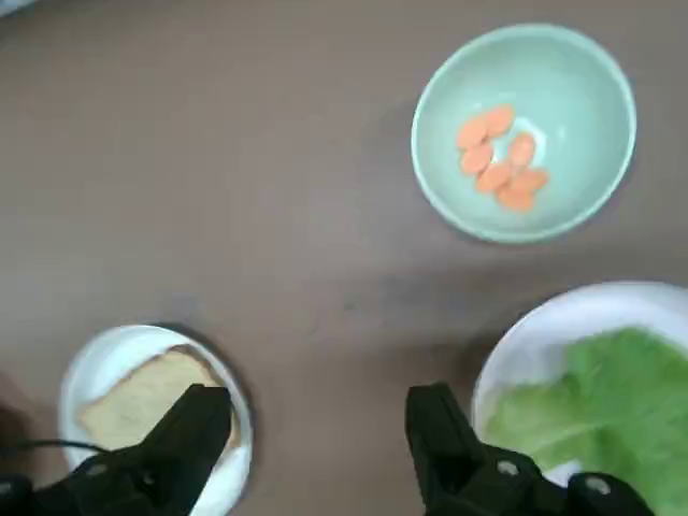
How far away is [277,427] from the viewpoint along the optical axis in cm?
34.4

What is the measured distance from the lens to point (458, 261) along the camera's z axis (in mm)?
300

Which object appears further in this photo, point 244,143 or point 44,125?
point 44,125

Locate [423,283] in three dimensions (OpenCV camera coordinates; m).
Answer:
(0.056, 0.015, 0.307)

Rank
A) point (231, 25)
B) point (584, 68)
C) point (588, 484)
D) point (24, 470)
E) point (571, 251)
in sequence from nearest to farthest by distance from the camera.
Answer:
point (588, 484), point (584, 68), point (571, 251), point (231, 25), point (24, 470)

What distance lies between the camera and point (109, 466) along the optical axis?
0.301 feet

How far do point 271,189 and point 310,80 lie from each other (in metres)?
0.090

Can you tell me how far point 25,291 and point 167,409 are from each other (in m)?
0.199

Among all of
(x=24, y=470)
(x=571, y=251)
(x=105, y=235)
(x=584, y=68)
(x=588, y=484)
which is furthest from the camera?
(x=24, y=470)

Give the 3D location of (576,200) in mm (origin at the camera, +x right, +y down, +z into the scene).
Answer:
(146, -39, 262)

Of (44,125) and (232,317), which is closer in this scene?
(232,317)

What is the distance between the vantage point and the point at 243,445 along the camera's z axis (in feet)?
1.128

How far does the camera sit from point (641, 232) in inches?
10.64

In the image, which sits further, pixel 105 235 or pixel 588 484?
pixel 105 235

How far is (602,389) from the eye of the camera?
27.0 cm

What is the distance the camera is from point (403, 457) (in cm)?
31.9

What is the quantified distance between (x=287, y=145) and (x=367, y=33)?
0.101 metres

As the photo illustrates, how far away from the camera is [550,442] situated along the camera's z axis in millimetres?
273

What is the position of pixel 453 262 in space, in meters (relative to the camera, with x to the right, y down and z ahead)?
(0.077, 0.000, 0.301)

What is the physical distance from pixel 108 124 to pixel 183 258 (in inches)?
5.56

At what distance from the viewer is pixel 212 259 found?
35.0 centimetres

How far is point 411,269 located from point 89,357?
29.5 centimetres

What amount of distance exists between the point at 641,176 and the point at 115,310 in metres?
0.430
